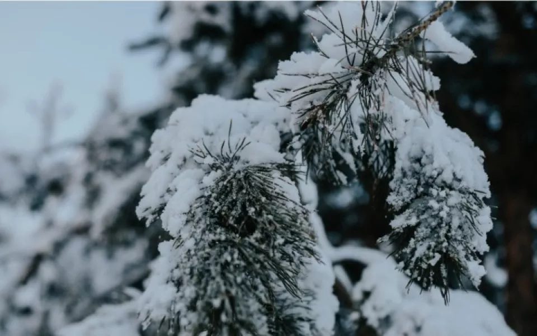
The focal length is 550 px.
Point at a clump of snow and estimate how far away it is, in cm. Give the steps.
Position in the image: (448, 43)
Edge pixels: (427, 27), (470, 60)
Size in pixels = sqrt((470 - 427)^2 + (60 - 27)^2) = 54 px
Actual size: about 5.0 cm
Distance = focal length * actual size / size in pixels = 550 * 5.0 / 54 = 50.9 cm
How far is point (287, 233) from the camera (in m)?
0.476
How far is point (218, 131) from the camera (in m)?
0.602
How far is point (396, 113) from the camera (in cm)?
52.7
